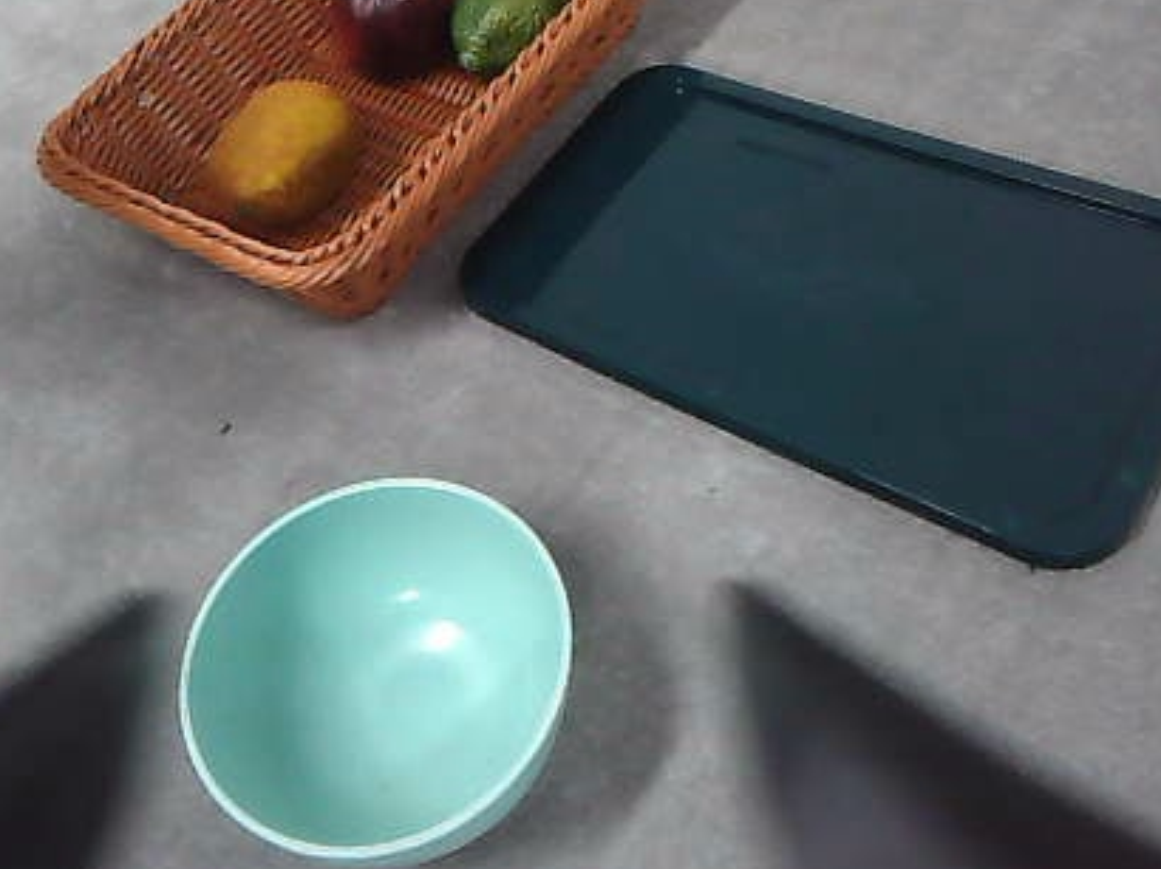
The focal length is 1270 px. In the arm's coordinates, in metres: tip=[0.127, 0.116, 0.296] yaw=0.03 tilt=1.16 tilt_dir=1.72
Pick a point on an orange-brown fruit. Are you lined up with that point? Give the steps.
Orange-brown fruit: pixel (281, 151)
Going straight down, the gripper lands: below the picture
Gap right in the picture ≈ -0.122 m
Gap up in the picture ≈ 0.357 m
Picture right, in the arm's axes = (cos(yaw), sin(yaw)) = (cos(0.03), sin(0.03)) = (1.000, 0.030)
Picture up, in the arm's axes = (-sin(yaw), cos(yaw)) = (-0.030, 1.000)
Move = gap right × picture right + gap up × picture up = -0.122 × (1.000, 0.030) + 0.357 × (-0.030, 1.000) = (-0.133, 0.353) m
New position = tip + move = (0.127, 0.116) + (-0.133, 0.353) = (-0.006, 0.469) m
Length of the move = √((-0.133)² + 0.353²) = 0.377 m
Lined up (within 0.02 m)? 0.377 ≥ 0.02, so no
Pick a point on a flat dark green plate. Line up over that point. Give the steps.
Flat dark green plate: pixel (873, 304)
Going straight down, the gripper lands: below the picture
Gap right in the picture ≈ 0.098 m
Gap up in the picture ≈ 0.276 m
Picture right, in the arm's axes = (cos(yaw), sin(yaw)) = (cos(0.03), sin(0.03)) = (1.000, 0.030)
Picture up, in the arm's axes = (-sin(yaw), cos(yaw)) = (-0.030, 1.000)
Move = gap right × picture right + gap up × picture up = 0.098 × (1.000, 0.030) + 0.276 × (-0.030, 1.000) = (0.090, 0.279) m
New position = tip + move = (0.127, 0.116) + (0.090, 0.279) = (0.217, 0.395) m
Length of the move = √(0.090² + 0.279²) = 0.293 m
Lined up already (within 0.02 m)? 0.293 ≥ 0.02, so no
